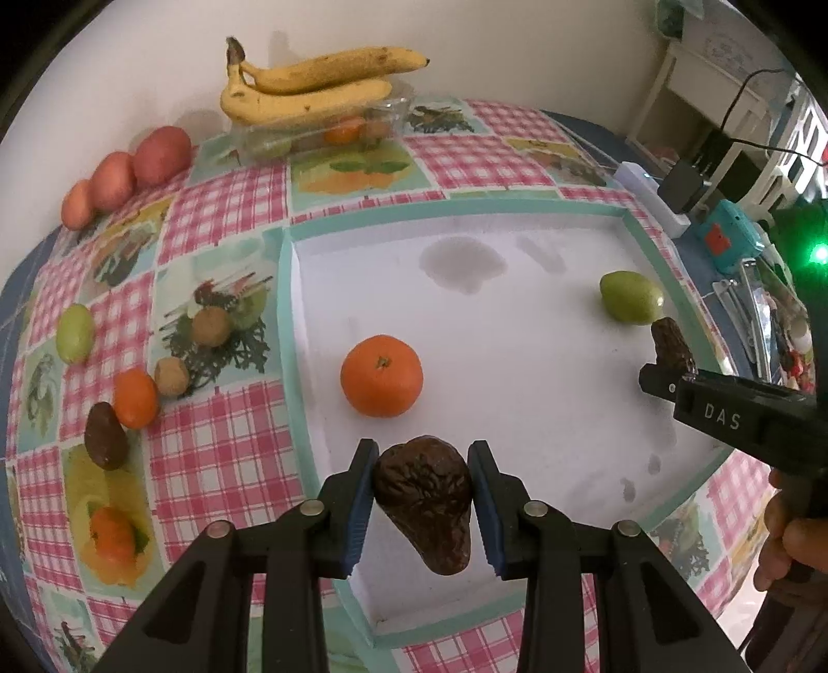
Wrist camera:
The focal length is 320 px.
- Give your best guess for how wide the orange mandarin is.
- about 0.037 m
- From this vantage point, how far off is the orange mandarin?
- about 0.136 m
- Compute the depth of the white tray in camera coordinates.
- about 0.187 m
